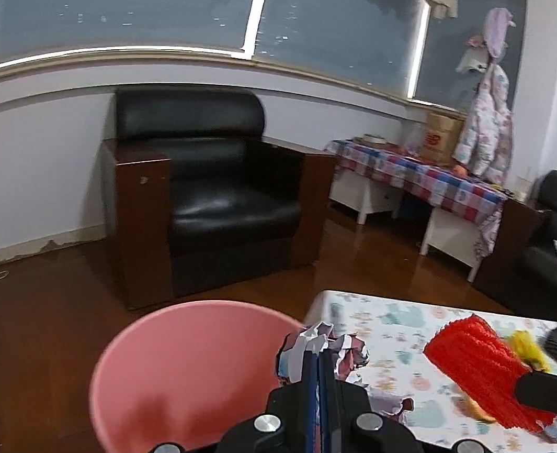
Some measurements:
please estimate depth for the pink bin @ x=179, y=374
0.33 m
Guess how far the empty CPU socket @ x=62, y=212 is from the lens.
not found
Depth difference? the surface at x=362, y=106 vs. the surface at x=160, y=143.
0.90 m
